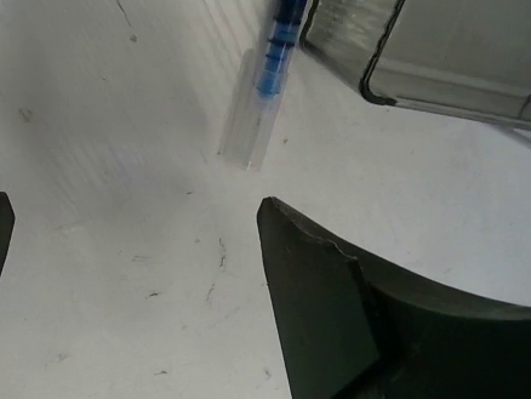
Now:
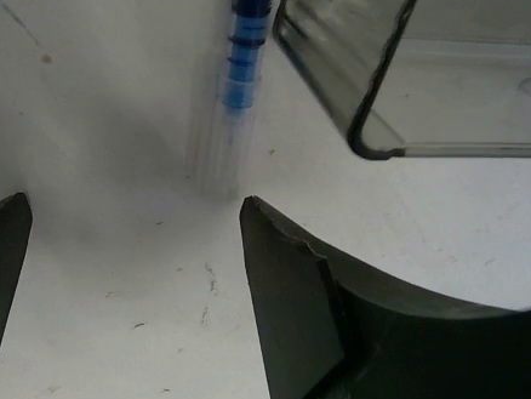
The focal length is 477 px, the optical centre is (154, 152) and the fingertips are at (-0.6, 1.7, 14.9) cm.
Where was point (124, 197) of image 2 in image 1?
[165, 163]
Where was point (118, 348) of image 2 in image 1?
[129, 318]
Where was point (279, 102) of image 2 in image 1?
[296, 99]
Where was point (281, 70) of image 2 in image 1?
[301, 74]
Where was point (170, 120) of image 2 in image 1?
[215, 99]
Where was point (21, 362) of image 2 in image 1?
[41, 322]
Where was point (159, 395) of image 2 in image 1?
[157, 378]
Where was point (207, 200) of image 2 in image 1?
[231, 175]
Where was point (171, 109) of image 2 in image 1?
[218, 90]
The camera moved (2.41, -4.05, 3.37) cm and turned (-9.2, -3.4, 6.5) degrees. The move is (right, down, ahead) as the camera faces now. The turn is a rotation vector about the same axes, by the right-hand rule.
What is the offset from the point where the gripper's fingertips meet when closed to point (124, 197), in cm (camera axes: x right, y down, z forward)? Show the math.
In image 1: (165, 163)
Lens distortion: small
With the camera's turn undone = (165, 163) rotated by (9.2, 3.4, -6.5) degrees = (190, 83)
Shift in y = 83 - 197 = -114 px
Pixels from centre = 83 - 152 = -69 px
Depth = (focal length · move down - pixels from centre · move ahead) / shift = (477 · (-4.05) - (-69) · 3.37) / (-114) = (-1931.85 - (-232.53)) / (-114) = -1699.32 / (-114) = 14.9 cm
Right of the camera = (x - centre x) · depth / focal length = (124 - 154) · 14.9 / 477 = -0.9 cm
Down from the camera = (y - centre y) · depth / focal length = (197 - 152) · 14.9 / 477 = 1.4 cm
From the fingertips = (right, down, depth) - fingertips = (-0.9, 1.4, 14.9) - (-0.6, 1.7, 14.9) = (-0.3, -0.3, 0.0) cm
Is that point where the fingertips would close? yes
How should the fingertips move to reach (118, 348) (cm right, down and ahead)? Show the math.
In image 1: (129, 318)
Lens distortion: small
With the camera's turn undone = (129, 318) rotated by (9.2, 3.4, -6.5) degrees = (172, 236)
Shift in y = 236 - 348 = -112 px
Pixels from centre = 236 - 152 = 84 px
Depth = (focal length · move down - pixels from centre · move ahead) / shift = (477 · (-4.05) - 84 · 3.37) / (-112) = (-1931.85 - 283.08) / (-112) = -2214.93 / (-112) = 19.8 cm
Right of the camera = (x - centre x) · depth / focal length = (118 - 154) · 19.8 / 477 = -1.5 cm
Down from the camera = (y - centre y) · depth / focal length = (348 - 152) · 19.8 / 477 = 8.1 cm
From the fingertips = (right, down, depth) - fingertips = (-1.5, 8.1, 19.8) - (-0.6, 1.7, 14.9) = (-0.9, 6.4, 4.9) cm
Is that point where the fingertips would close? no
